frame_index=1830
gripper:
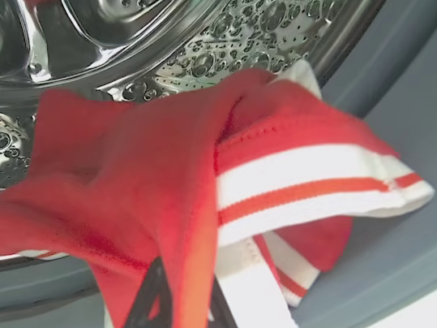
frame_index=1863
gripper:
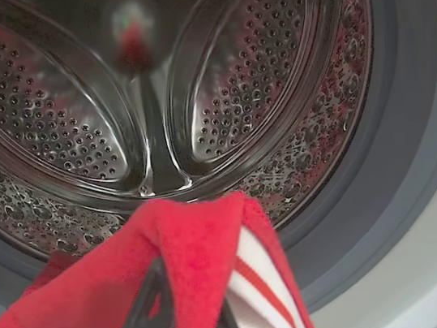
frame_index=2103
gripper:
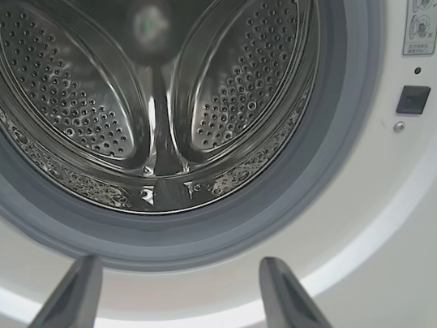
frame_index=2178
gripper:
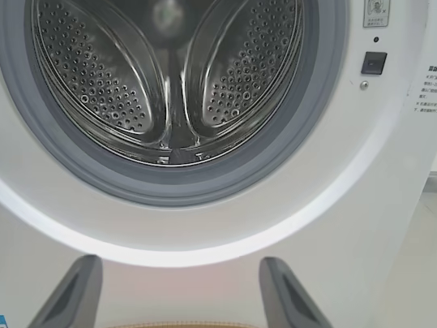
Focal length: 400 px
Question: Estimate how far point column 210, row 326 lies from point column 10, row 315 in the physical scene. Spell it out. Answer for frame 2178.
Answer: Twenty-six centimetres

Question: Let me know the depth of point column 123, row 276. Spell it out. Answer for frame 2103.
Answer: Thirty-five centimetres

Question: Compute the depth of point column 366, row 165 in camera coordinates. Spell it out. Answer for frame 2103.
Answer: Thirty-three centimetres

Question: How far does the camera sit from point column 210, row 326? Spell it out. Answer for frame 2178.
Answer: Forty-eight centimetres

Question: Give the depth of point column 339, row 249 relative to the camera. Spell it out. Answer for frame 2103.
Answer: Thirty-seven centimetres

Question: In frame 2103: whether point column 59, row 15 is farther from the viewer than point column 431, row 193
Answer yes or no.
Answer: Yes

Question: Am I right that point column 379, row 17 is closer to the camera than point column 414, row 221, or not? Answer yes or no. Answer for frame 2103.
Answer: Yes

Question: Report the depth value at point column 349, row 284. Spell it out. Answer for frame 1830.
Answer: Eleven centimetres

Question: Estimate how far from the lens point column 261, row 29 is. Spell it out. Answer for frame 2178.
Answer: Seventy-one centimetres

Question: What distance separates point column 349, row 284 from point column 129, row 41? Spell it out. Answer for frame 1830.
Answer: Thirty-six centimetres

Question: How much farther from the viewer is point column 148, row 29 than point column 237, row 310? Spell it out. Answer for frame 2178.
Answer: Nineteen centimetres

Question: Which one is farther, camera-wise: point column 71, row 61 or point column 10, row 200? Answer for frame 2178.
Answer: Point column 71, row 61

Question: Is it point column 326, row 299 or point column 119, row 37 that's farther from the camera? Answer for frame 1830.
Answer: Point column 119, row 37

